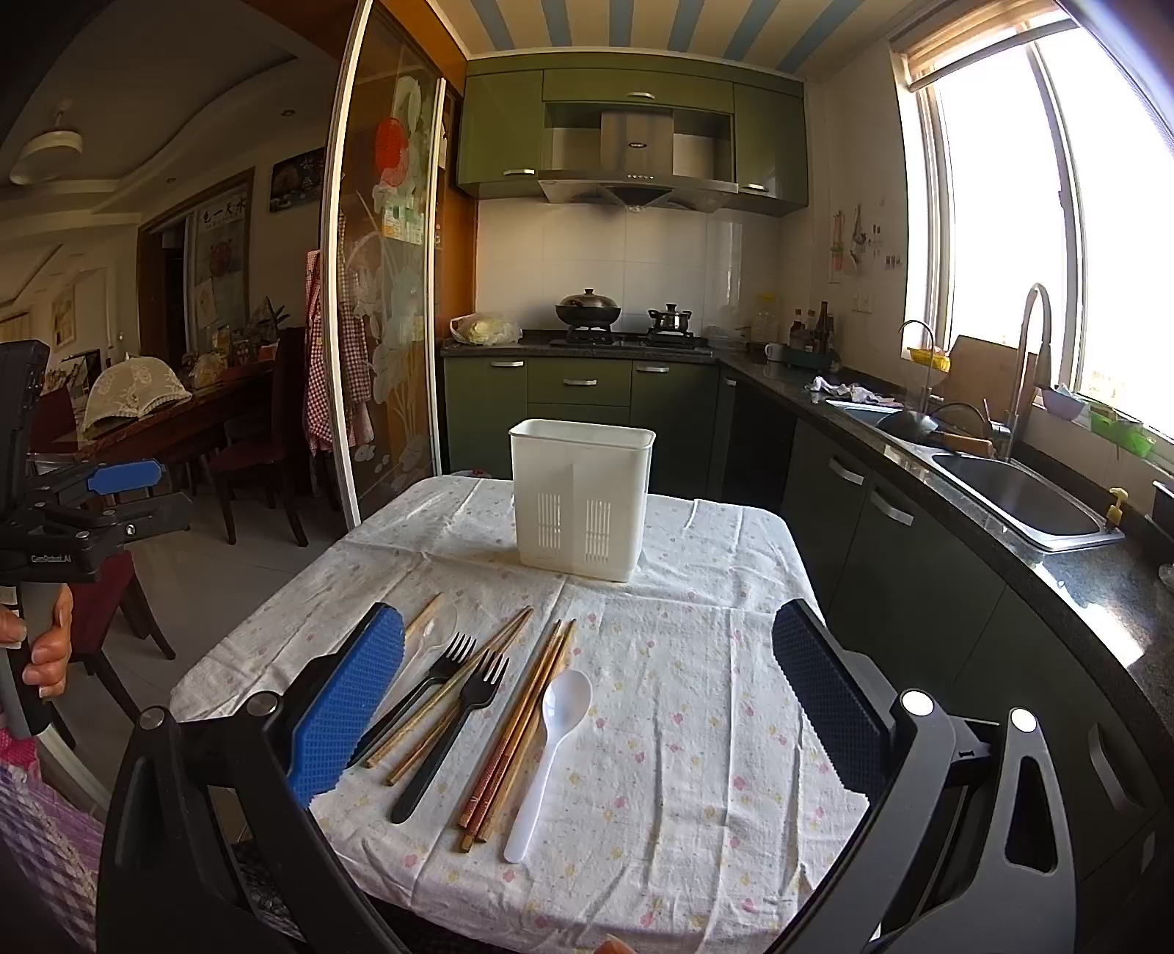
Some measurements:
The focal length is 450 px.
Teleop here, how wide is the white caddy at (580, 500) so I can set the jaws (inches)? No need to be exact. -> I'd put it at 6 inches.
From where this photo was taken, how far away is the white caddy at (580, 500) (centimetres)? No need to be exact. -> I'd say 46 centimetres.
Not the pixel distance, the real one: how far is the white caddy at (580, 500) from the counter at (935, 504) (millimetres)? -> I get 543 millimetres.
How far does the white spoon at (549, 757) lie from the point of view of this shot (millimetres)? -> Estimated at 273 millimetres.
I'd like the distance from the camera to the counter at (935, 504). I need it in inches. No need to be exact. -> About 21 inches.
